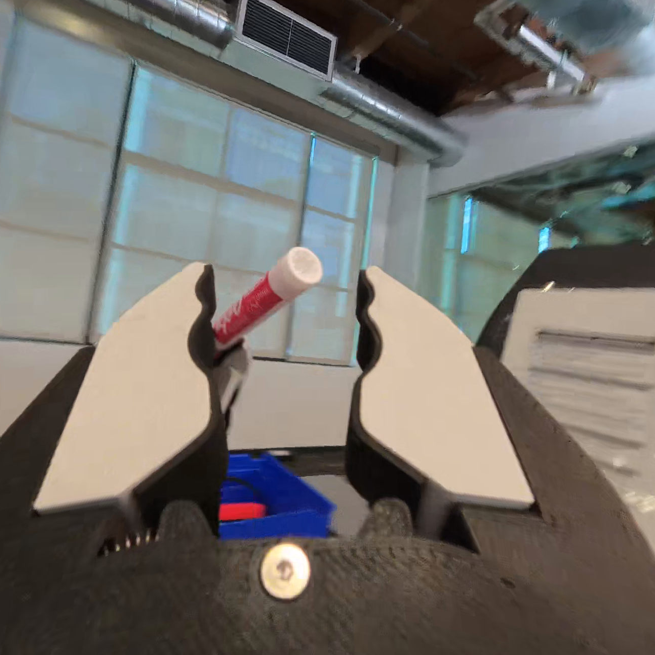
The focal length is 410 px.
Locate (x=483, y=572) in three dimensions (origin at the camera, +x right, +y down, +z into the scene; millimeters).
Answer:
(18, 29, 56)

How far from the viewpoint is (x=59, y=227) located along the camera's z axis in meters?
2.446

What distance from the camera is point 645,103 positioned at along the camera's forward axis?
96.34 inches

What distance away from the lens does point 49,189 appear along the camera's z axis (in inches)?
94.07

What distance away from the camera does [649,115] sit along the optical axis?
2430 mm

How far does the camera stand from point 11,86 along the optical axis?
220.6cm

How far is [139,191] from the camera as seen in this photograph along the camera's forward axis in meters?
2.719

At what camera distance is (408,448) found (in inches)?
2.90

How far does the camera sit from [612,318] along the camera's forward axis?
18.77 inches

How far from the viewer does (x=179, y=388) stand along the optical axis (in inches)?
3.15

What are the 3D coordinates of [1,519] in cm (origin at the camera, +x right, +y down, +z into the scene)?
(-4.8, 2.7, 5.8)
